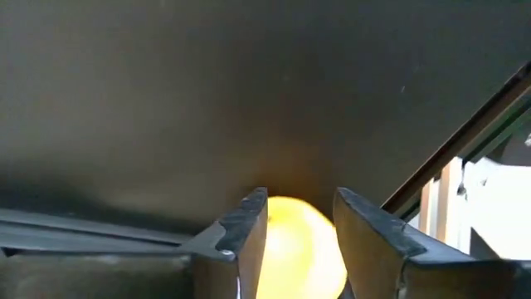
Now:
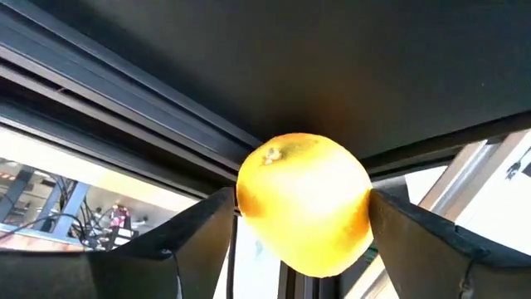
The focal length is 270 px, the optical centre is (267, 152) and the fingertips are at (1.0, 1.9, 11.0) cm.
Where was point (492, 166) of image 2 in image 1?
[445, 191]
